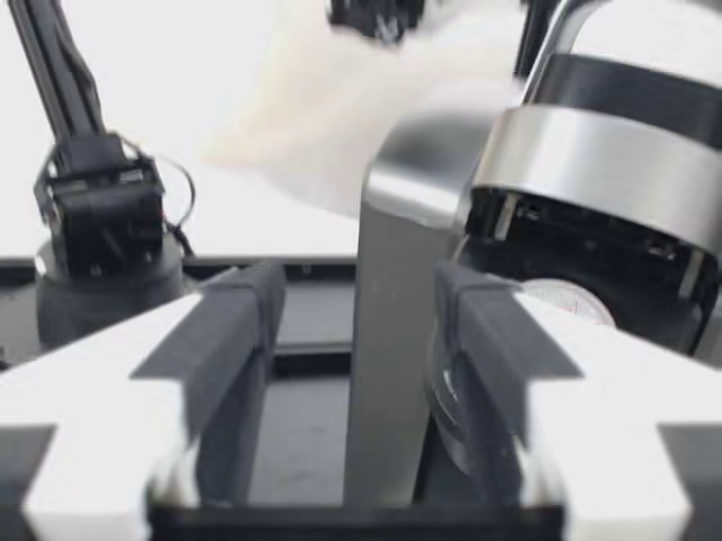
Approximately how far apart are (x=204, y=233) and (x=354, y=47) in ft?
0.96

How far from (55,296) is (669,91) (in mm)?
488

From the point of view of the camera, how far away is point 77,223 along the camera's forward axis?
1.835 ft

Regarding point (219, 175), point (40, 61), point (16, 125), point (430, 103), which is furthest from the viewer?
point (219, 175)

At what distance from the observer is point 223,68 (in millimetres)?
922

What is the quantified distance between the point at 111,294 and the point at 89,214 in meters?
0.07

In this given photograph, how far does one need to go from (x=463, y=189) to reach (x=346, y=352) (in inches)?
14.32

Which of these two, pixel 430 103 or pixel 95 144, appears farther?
pixel 95 144

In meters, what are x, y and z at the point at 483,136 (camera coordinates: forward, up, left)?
(0.375, 0.075, -0.065)

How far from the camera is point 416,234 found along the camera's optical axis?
364 millimetres

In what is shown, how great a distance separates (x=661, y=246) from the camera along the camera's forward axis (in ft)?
0.97

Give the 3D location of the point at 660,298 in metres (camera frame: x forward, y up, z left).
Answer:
(0.292, -0.007, -0.123)

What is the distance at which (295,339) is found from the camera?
0.71m

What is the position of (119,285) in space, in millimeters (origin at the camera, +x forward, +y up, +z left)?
(587, -4, 195)

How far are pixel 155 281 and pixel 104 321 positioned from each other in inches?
2.08

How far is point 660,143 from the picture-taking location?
24.7 cm

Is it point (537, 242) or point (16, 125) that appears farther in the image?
point (16, 125)

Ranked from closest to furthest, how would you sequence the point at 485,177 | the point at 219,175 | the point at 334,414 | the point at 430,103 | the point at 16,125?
the point at 485,177
the point at 430,103
the point at 334,414
the point at 16,125
the point at 219,175

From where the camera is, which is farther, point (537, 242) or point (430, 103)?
point (430, 103)

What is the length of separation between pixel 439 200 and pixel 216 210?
0.63 m

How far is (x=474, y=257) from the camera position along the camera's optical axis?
0.30m

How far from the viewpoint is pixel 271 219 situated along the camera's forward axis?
94.2cm

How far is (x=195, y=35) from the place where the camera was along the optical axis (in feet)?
2.97
